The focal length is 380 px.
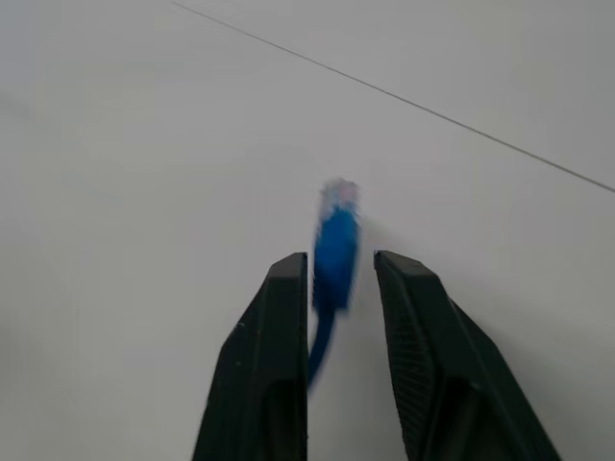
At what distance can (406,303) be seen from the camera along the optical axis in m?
0.071

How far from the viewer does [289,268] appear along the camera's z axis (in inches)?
3.11

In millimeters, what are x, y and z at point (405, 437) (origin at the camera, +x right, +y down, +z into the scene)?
(20, 41, 74)

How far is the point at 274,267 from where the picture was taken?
0.265 feet

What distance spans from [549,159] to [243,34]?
194 millimetres

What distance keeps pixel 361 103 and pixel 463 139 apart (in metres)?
0.053

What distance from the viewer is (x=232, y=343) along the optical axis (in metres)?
0.067

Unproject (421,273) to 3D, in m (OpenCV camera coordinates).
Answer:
(0.024, 0.009, 0.078)

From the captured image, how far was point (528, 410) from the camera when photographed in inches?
2.35

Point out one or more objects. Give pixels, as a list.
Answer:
- cable (333, 252)

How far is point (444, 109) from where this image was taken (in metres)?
0.181

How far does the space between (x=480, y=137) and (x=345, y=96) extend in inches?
2.71

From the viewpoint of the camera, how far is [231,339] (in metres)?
0.068

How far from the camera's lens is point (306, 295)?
7.2 cm
